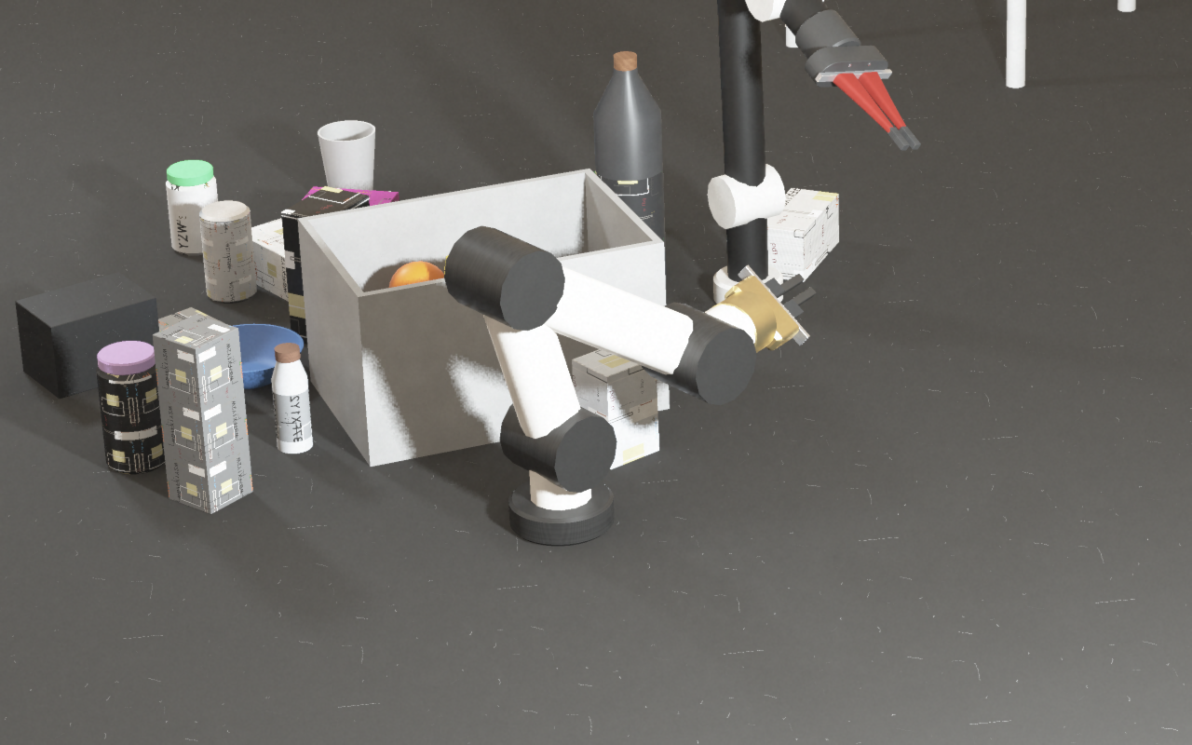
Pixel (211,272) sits 459 centimetres from the camera.
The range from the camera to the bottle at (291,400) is 417 centimetres.
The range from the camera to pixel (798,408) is 426 centimetres.
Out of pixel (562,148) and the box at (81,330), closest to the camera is the box at (81,330).
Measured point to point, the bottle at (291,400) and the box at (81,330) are 34 centimetres apart.
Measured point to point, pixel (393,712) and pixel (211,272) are 111 centimetres apart.
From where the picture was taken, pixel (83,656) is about 377 centimetres away.
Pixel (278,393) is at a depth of 417 centimetres.
